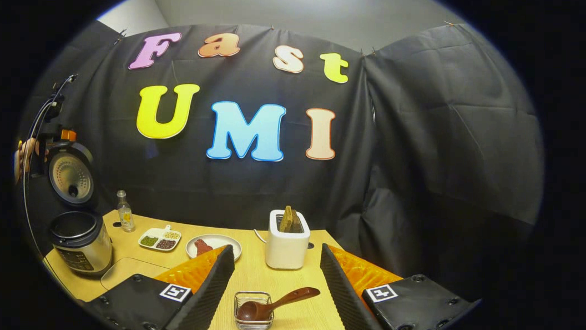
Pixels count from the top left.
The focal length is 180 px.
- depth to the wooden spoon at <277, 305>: 19.6 centimetres
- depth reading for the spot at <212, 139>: 72.6 centimetres
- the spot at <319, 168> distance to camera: 88.4 centimetres
